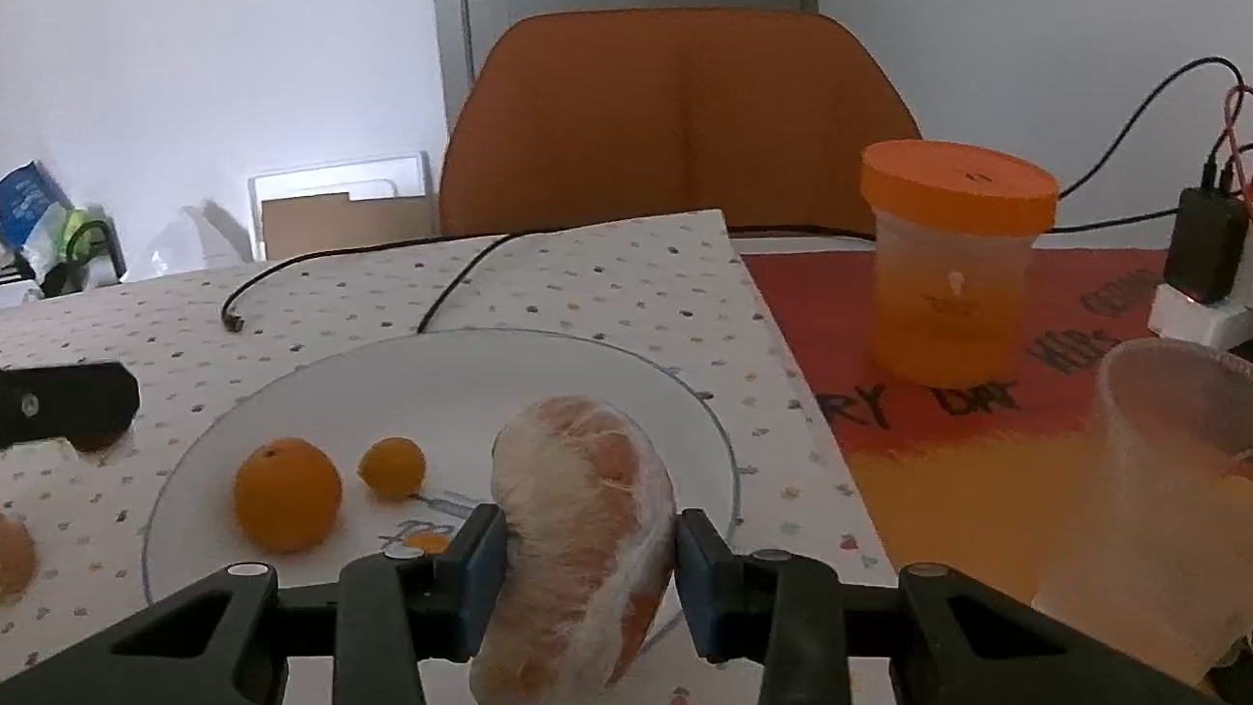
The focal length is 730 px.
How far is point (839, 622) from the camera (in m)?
0.08
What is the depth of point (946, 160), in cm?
30.9
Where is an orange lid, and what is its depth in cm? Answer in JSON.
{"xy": [958, 188], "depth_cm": 27.3}
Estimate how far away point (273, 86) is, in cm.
150.0
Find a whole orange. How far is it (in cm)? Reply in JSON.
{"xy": [288, 495], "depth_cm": 23.0}
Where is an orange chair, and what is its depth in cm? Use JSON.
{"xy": [681, 116], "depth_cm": 67.9}
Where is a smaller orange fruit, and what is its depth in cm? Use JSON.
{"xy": [392, 465], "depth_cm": 26.0}
